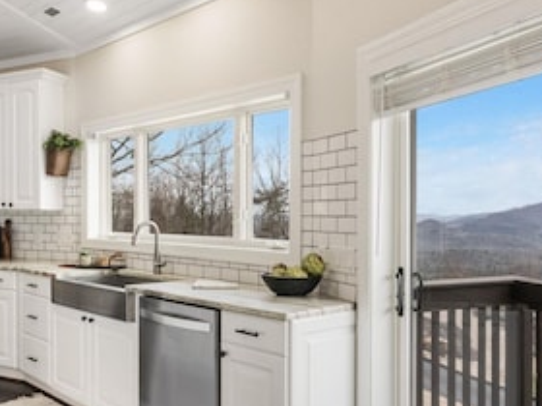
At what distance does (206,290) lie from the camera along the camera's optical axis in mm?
3233

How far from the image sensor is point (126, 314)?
10.9 feet

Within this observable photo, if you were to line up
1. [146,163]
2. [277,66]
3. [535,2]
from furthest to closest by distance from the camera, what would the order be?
[146,163]
[277,66]
[535,2]

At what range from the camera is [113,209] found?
4.77m

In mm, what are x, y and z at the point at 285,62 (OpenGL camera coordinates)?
(55, 762, -3436)

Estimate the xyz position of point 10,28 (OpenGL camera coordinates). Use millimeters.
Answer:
(-2032, 1380, -4497)

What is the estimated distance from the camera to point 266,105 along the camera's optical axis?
372 cm

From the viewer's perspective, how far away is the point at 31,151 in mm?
4686

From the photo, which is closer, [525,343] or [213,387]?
[525,343]

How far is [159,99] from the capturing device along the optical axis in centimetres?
417

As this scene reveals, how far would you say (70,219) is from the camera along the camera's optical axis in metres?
4.82

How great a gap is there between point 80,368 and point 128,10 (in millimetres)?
2426

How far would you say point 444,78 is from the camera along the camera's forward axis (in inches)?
99.2

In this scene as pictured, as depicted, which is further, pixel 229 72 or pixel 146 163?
pixel 146 163

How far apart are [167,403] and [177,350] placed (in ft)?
0.97

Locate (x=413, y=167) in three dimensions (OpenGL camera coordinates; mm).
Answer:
(593, 154, -2887)

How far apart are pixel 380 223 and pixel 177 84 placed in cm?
183

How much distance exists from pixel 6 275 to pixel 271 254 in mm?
2221

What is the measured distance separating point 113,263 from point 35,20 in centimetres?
193

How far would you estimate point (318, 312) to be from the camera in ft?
8.98

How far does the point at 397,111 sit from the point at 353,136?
0.98ft

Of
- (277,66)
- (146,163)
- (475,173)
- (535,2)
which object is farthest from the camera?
(146,163)

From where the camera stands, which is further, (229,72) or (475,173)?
(229,72)
